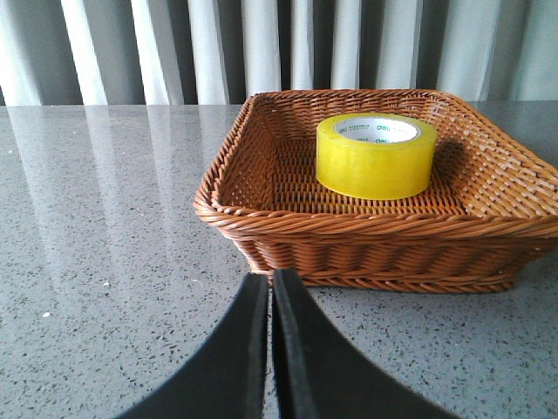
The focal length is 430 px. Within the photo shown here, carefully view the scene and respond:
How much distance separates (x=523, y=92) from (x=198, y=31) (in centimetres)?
57.3

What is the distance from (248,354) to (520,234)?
21.5 centimetres

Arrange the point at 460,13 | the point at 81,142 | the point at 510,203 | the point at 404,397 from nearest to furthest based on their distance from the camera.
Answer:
the point at 404,397
the point at 510,203
the point at 81,142
the point at 460,13

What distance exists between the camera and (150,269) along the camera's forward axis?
12.77 inches

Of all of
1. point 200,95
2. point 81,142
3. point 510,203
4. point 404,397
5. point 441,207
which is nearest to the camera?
point 404,397

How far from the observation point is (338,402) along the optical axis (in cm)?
6.1

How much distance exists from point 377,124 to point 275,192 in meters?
0.13

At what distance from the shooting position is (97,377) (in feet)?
0.78

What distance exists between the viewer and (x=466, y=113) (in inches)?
17.36

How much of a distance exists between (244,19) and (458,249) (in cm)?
59.5

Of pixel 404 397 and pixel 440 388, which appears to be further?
pixel 440 388

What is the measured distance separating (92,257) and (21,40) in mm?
579

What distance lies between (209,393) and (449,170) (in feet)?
1.35

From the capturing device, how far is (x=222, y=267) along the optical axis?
0.32m

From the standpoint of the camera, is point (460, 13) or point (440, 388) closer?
point (440, 388)

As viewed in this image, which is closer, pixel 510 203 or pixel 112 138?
pixel 510 203

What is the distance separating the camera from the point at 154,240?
14.21 inches

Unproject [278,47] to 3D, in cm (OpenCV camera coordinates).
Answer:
(-0.2, -24.7, 74.2)

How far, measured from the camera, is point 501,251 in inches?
10.22

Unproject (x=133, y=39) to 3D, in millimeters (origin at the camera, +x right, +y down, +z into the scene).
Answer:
(-258, -266, 763)

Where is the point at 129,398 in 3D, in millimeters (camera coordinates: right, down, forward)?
(-78, 108, 223)

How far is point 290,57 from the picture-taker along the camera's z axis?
749 millimetres

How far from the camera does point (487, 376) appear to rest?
0.23 metres
